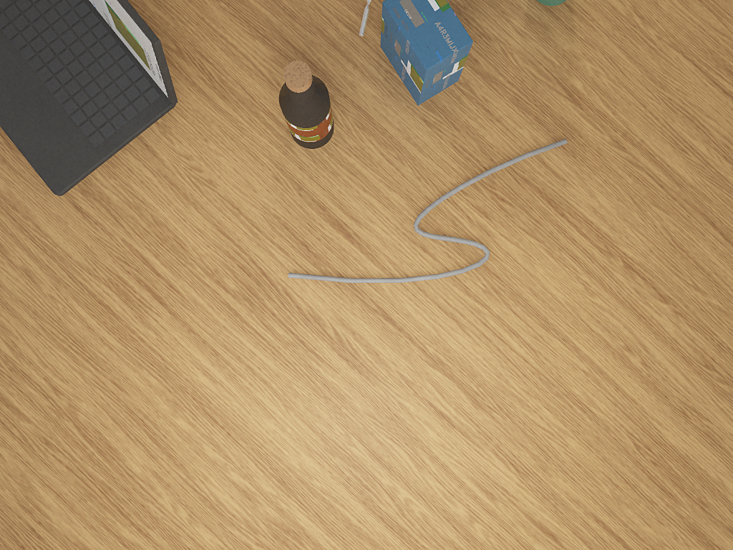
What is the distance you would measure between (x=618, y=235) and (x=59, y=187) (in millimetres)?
753

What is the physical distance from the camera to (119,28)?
1.018 metres

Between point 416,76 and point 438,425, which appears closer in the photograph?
point 416,76

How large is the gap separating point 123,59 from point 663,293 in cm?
79.2

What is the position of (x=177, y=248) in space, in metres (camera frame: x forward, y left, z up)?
(1.077, 0.255, 0.035)

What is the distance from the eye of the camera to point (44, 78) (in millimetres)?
1078

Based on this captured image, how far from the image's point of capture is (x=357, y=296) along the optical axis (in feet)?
3.520

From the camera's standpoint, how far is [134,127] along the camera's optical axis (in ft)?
3.526

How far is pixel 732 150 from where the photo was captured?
108.5cm

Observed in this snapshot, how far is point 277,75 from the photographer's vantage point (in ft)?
3.580

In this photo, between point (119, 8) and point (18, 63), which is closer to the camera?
point (119, 8)

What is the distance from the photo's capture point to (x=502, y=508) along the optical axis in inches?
41.57

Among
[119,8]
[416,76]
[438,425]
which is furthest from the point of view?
[438,425]

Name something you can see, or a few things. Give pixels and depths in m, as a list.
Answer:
- box (424, 44): 0.937 m
- laptop (78, 83): 1.078 m

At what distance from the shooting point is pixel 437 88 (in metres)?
1.057

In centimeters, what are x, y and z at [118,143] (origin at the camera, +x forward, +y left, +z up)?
(107.3, 33.3, 17.6)

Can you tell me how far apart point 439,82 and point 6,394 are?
70.5 centimetres

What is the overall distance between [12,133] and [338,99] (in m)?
0.440
